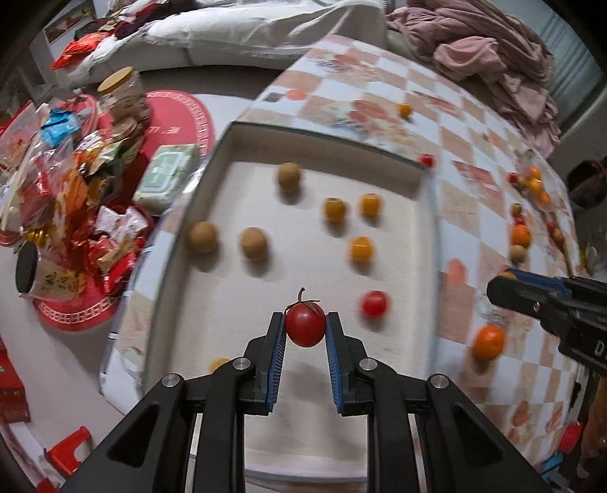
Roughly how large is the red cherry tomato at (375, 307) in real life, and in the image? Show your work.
Physical size ≈ 2.1 cm
Opposite edges: (375, 290), (375, 317)
Apparent size = 317 − 290 = 27 px
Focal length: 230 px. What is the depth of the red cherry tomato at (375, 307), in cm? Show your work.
Distance from the camera = focal length × physical size ÷ apparent size = 230 × 2.1 ÷ 27 = 17.9 cm
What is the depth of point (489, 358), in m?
0.167
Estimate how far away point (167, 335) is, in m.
0.154
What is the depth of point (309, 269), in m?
0.189
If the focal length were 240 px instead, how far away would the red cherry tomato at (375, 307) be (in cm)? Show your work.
Distance from the camera = focal length × physical size ÷ apparent size = 240 × 2.1 ÷ 27 = 18.7 cm
